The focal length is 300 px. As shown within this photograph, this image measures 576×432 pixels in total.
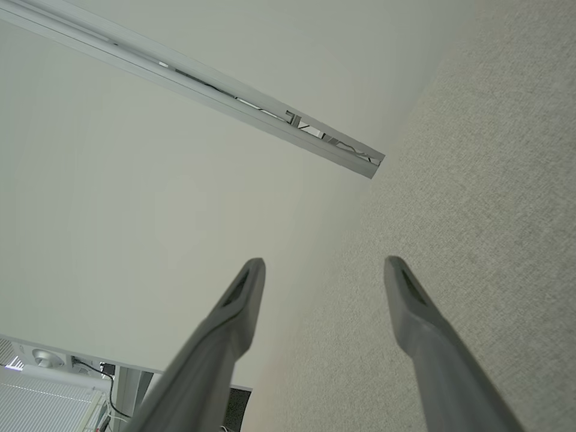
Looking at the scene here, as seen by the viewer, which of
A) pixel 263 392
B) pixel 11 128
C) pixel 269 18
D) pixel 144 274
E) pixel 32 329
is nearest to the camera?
pixel 263 392

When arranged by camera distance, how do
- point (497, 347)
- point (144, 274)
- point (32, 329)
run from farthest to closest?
point (32, 329), point (144, 274), point (497, 347)

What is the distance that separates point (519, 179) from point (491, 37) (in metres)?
0.176

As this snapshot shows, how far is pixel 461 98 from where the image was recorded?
0.880 feet

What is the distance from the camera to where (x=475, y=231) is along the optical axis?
0.602 feet

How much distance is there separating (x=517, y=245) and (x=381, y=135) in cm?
58.2

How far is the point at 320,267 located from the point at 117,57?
0.667 m

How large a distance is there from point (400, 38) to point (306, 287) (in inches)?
26.27

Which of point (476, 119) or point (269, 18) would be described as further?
point (269, 18)

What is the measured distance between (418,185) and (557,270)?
0.519 feet

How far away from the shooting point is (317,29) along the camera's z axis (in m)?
0.599

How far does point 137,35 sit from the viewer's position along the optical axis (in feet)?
2.052

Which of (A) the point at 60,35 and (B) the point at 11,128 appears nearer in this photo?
(A) the point at 60,35

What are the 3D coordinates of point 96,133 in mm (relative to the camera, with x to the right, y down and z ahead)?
(-423, -182, 714)

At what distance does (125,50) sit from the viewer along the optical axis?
0.639 m

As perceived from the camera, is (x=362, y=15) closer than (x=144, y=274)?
Yes

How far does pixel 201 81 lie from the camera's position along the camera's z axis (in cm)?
66.4

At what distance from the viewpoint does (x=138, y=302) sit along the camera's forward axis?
93.7cm

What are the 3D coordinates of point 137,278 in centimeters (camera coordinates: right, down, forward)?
(-43.7, 18.4, 89.6)

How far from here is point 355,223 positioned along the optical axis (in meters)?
0.406

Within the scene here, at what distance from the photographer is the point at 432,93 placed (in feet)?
1.124

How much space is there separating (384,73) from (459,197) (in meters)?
0.508

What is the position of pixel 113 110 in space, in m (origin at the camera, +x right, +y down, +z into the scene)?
(-0.372, -0.226, 0.690)
